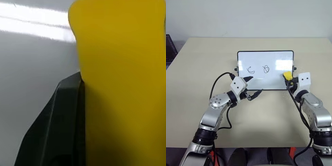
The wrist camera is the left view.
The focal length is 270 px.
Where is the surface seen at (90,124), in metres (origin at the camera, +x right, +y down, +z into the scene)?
(0.003, 0.013, 0.087)

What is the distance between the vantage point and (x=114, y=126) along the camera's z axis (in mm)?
86

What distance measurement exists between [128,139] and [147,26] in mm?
39

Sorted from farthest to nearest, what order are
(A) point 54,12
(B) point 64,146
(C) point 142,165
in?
(A) point 54,12, (C) point 142,165, (B) point 64,146

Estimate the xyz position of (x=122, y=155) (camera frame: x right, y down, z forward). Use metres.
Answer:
(0.013, 0.022, 0.085)

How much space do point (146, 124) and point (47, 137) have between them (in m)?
0.033

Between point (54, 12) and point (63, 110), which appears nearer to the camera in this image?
point (63, 110)

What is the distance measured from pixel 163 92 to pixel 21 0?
9.5 cm

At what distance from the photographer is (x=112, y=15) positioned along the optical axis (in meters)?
0.094

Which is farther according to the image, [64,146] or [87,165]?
[87,165]

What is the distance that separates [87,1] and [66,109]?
0.147 ft

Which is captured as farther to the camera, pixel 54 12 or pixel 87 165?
pixel 54 12

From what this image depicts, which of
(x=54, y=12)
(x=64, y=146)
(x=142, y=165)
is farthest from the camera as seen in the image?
(x=54, y=12)

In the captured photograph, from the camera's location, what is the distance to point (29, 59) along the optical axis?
14.1 cm

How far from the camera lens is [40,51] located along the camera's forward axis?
0.140 meters

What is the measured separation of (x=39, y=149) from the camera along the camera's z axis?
0.065 meters

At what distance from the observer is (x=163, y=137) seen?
83mm

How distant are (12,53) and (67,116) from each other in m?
0.083

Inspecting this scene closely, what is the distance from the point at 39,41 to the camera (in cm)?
14.0

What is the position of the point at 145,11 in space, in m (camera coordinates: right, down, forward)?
(0.023, -0.026, 0.093)

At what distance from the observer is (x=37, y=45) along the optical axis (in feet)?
0.461

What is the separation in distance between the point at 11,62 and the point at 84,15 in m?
0.062

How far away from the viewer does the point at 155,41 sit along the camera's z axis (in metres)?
0.089
